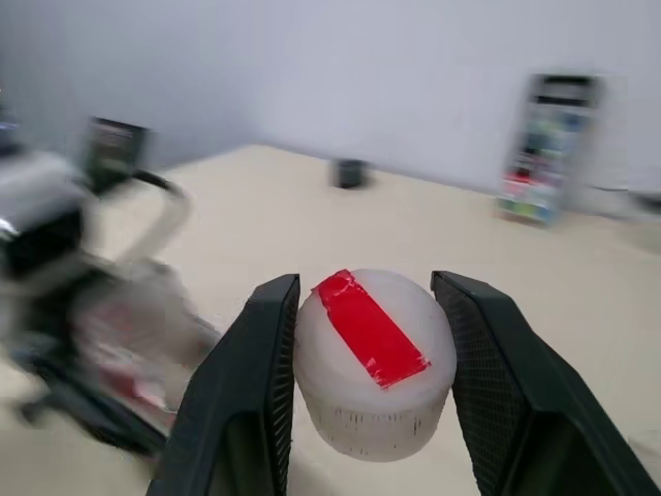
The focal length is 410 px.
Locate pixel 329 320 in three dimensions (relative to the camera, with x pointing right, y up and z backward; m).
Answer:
(0.001, -0.014, -0.082)

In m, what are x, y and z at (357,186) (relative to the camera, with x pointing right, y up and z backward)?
(0.056, 0.108, -0.701)

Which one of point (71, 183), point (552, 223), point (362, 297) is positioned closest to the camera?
point (362, 297)

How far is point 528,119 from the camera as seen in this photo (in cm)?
56.9

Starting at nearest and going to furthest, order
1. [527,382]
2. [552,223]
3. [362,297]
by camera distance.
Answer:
[527,382] < [362,297] < [552,223]

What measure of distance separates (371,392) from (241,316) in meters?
0.028

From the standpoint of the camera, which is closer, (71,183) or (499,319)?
(499,319)

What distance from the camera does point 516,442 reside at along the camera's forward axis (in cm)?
6.1

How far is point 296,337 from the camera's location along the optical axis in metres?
0.085

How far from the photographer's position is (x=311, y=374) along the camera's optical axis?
0.079 meters

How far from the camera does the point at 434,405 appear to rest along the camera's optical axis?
76mm

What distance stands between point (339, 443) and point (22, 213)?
150 millimetres

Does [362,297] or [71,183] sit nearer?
[362,297]

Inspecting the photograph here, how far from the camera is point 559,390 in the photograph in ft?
0.198

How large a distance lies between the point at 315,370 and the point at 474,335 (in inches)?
1.21

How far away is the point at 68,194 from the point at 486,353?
0.556 ft

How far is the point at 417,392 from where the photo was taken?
0.241ft

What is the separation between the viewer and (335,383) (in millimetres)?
76

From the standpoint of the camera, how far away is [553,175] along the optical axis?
1.888ft

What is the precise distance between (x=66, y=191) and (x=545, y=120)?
1.946ft

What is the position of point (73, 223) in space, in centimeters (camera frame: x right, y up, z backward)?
(-10.7, 1.1, -17.2)

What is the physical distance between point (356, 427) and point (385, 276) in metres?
0.031
